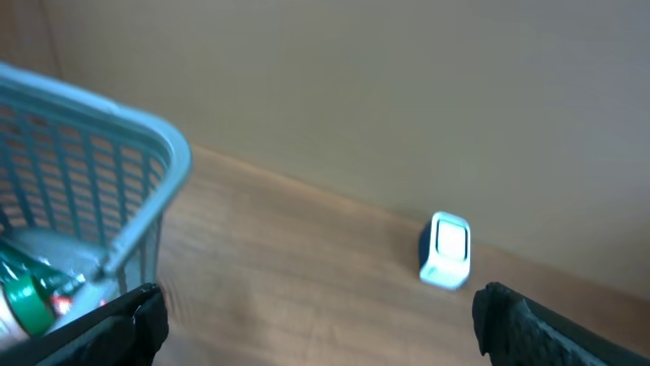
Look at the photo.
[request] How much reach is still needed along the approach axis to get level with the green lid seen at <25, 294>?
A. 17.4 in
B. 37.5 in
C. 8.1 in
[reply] C. 8.1 in
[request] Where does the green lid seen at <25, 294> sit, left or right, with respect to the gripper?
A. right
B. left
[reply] B. left
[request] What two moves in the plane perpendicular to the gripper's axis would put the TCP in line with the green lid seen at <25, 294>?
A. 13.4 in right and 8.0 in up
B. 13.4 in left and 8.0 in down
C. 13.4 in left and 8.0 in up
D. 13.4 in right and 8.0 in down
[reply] B. 13.4 in left and 8.0 in down
